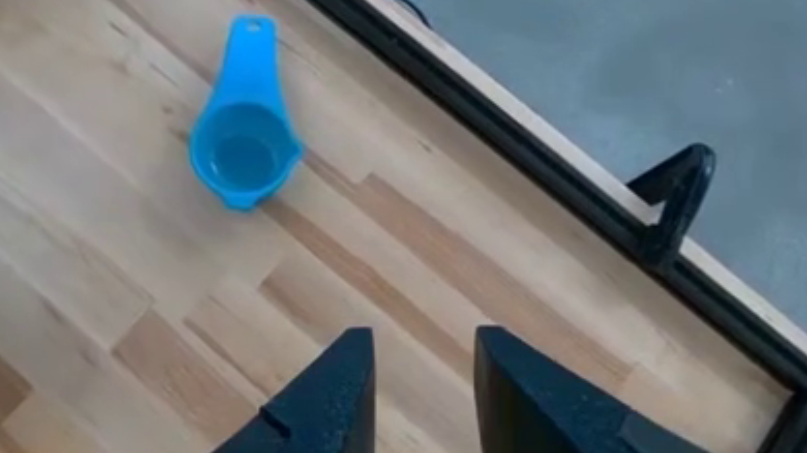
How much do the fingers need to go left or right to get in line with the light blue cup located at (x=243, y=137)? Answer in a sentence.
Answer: The off-center distance of the light blue cup located at (x=243, y=137) from the gripper centerline is 0.094 m left.
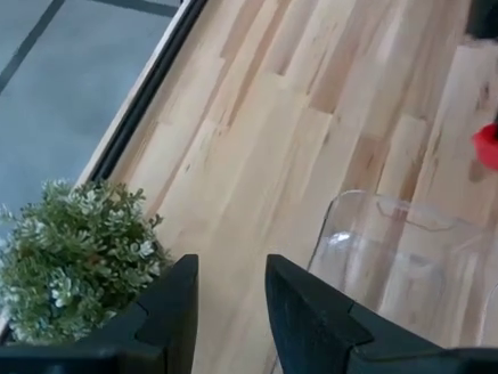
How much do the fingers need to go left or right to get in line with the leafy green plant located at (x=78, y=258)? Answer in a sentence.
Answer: The off-center distance of the leafy green plant located at (x=78, y=258) from the gripper centerline is 0.111 m left.
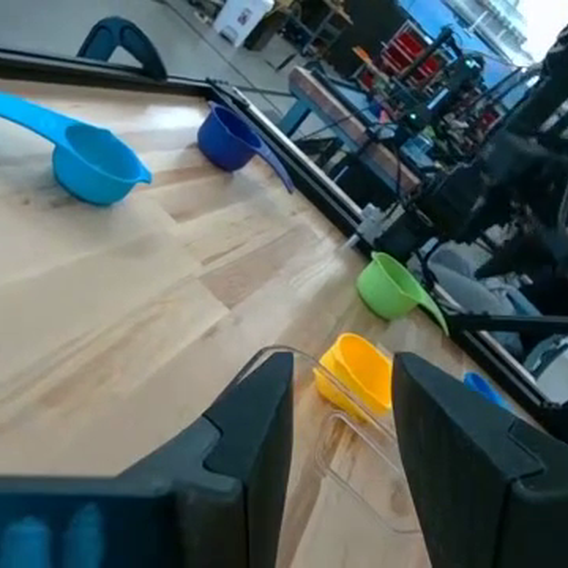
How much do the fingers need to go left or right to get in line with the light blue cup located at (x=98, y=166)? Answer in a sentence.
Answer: The off-center distance of the light blue cup located at (x=98, y=166) from the gripper centerline is 0.172 m left.
